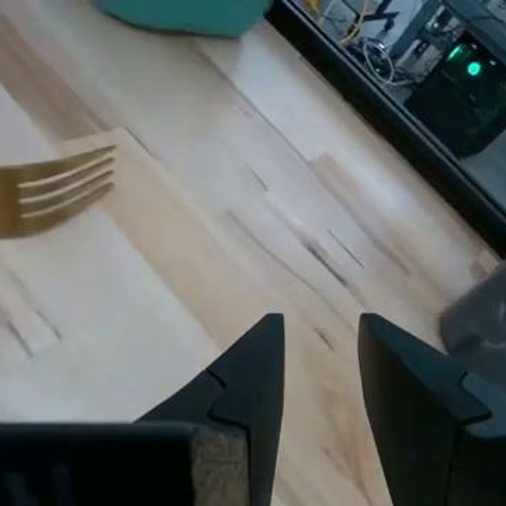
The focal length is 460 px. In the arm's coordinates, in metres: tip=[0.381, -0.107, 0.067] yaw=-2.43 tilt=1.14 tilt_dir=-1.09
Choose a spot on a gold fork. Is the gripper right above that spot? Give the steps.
Gold fork: pixel (9, 196)
Where the gripper would land: (220, 432)
Offset right in the image: about -0.089 m
Offset up in the image: about 0.058 m
Image right, in the arm's axes = (cos(yaw), sin(yaw)) = (cos(-2.43), sin(-2.43)) = (-0.757, -0.653)
Image up, in the arm's axes = (-sin(yaw), cos(yaw)) = (0.653, -0.757)
Move = offset right * image right + offset up * image up = -0.089 * (-0.757, -0.653) + 0.058 * (0.653, -0.757) = (0.105, 0.014) m
New position = tip + move = (0.381, -0.107) + (0.105, 0.014) = (0.486, -0.093) m
Length of the move = sqrt(0.105^2 + 0.014^2) = 0.106 m
Lined up (within 0.02 m)? 0.106 >= 0.02, so no
